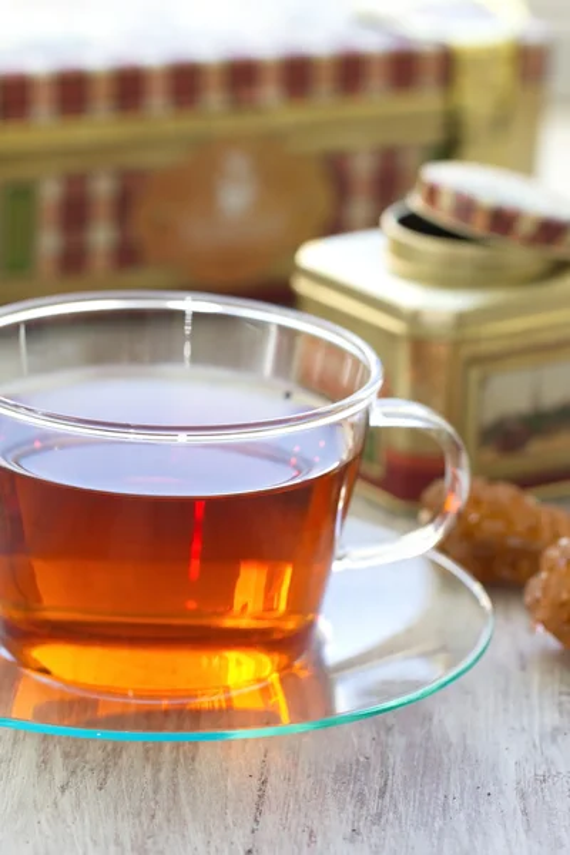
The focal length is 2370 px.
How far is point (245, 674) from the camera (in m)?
0.522
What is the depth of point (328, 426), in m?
0.515
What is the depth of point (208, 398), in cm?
56.8
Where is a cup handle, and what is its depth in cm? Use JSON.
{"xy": [452, 485], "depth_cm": 54.9}
